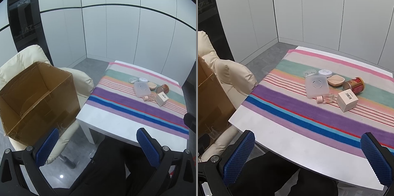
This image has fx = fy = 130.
Input: Looking at this photo, what's the depth of the white round lid at x=324, y=72?
Output: 48.9 centimeters
Input: Guess how far the beige compact at x=336, y=80 is from the lens.
Output: 45.8 centimeters
Input: Checking: how far is the white table at x=306, y=147 from my camera right now?
Output: 33.4 centimeters
Input: Estimate the depth separation of the translucent square container at x=316, y=85 relative to the barcode at x=348, y=96.
Output: 5.8 centimeters
Input: what's the real distance point x=301, y=59 to the translucent square container at x=316, y=85
Output: 21.9 centimeters
Input: Can you tell how far the pink cap at x=319, y=100 is from the camera?
Output: 41.2 centimeters
